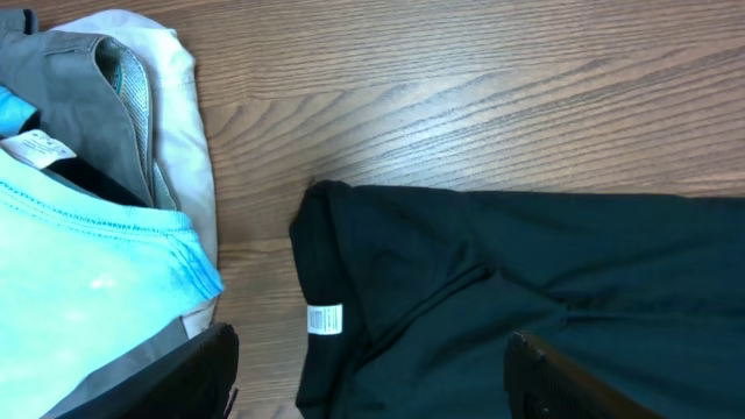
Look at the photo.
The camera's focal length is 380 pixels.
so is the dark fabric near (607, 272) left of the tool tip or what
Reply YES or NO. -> NO
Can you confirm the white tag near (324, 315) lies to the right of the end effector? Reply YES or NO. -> NO
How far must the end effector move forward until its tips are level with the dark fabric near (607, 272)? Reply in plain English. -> The fingertips would draw level with the dark fabric near (607, 272) after a forward move of 22.2 centimetres.
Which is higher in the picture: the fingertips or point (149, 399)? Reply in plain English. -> The fingertips are higher in the picture.
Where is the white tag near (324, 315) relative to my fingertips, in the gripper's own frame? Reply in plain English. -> In the gripper frame, the offset from the fingertips to the white tag near (324, 315) is 4.5 centimetres left, 16.7 centimetres down and 19.7 centimetres forward.
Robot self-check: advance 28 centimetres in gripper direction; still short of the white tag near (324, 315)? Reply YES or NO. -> NO
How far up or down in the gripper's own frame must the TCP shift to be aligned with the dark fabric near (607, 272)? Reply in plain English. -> The TCP, moving up or down in gripper coordinates to center on the dark fabric near (607, 272), needs to go 13.7 centimetres down.
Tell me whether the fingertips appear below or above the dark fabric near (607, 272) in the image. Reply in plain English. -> In the image, the fingertips are below the dark fabric near (607, 272).
